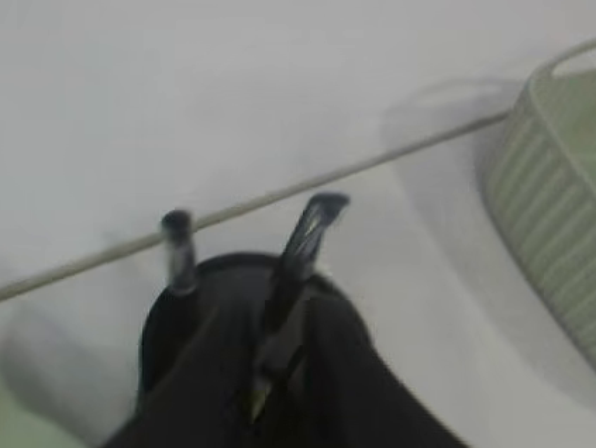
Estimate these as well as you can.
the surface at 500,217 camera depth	0.430 m
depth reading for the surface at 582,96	0.417 m
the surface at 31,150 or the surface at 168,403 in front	The surface at 168,403
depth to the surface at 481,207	0.436 m
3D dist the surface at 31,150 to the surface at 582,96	0.320 m
